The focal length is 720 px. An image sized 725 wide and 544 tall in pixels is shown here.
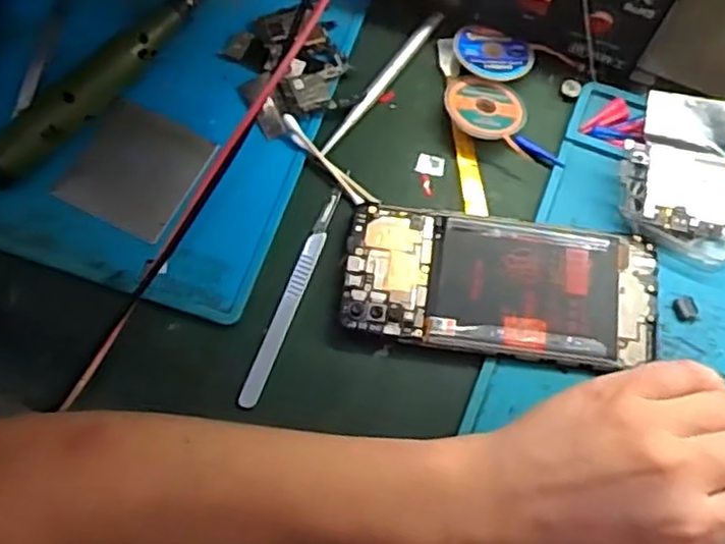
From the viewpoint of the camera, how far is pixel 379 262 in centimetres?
37.0

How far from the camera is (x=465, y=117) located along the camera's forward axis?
38.8 cm

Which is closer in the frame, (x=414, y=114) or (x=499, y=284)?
(x=499, y=284)

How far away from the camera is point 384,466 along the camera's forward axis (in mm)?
293

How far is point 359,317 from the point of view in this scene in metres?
0.359

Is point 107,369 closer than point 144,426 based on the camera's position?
No

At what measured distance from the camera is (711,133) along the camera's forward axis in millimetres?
372

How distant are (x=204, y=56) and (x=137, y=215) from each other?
0.102m

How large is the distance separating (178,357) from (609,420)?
206 mm

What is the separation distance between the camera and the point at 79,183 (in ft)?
1.289

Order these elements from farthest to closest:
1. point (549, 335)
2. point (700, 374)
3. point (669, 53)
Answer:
point (669, 53) → point (549, 335) → point (700, 374)

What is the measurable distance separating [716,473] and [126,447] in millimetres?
235

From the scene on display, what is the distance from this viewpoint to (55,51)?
1.418 ft

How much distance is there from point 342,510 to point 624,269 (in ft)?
0.620

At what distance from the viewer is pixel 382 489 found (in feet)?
0.953

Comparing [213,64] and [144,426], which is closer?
[144,426]

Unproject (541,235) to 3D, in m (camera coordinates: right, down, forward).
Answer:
(0.093, -0.019, 0.373)

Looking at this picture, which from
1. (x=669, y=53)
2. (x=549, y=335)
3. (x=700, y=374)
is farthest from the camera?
(x=669, y=53)

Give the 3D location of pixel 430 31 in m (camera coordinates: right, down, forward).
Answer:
(0.040, -0.141, 0.421)

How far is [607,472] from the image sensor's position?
27.7 cm

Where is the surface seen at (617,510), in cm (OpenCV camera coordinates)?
(9.7, 9.1, 27.2)

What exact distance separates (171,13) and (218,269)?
15.5cm

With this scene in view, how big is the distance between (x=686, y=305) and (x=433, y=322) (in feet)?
0.428
